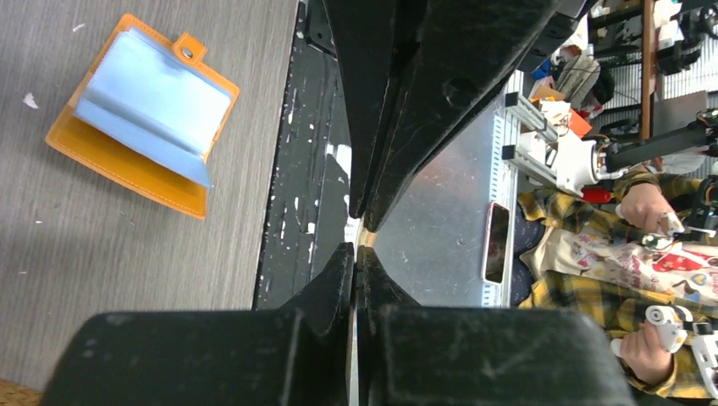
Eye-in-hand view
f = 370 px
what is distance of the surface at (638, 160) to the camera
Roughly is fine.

around 87 cm

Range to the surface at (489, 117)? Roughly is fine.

around 71 cm

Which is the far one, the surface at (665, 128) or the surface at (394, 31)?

the surface at (665, 128)

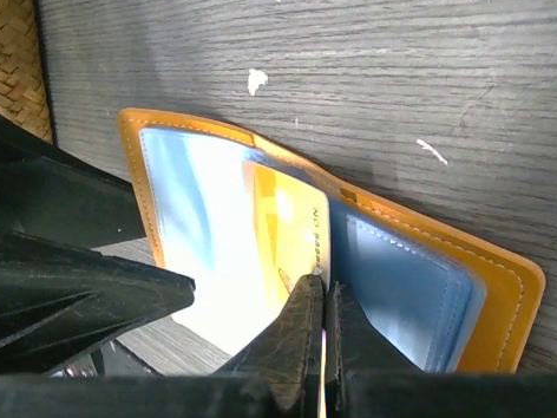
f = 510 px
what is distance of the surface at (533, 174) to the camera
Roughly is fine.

around 10 cm

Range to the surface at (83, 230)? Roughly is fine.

around 22 cm

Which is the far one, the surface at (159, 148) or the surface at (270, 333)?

the surface at (159, 148)

